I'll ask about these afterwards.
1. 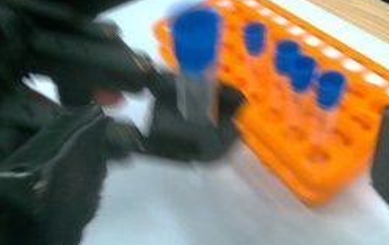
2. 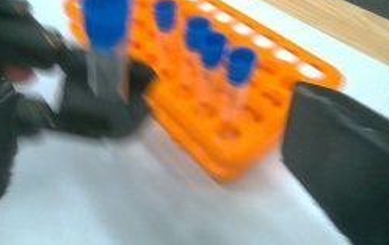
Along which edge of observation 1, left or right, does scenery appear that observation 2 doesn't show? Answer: left
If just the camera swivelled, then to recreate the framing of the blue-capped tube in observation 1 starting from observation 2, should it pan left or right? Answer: left
